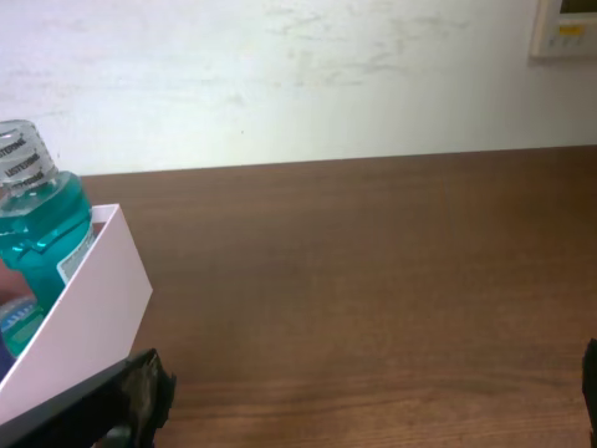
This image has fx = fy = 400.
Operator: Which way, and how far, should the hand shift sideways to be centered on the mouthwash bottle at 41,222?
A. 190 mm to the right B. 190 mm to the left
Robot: B. 190 mm to the left
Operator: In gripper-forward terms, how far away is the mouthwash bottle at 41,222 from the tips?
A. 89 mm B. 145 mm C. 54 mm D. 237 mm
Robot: B. 145 mm
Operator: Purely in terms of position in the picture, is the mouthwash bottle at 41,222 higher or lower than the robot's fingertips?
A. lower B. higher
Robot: B. higher
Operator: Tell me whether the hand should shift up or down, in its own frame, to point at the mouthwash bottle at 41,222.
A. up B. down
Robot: B. down
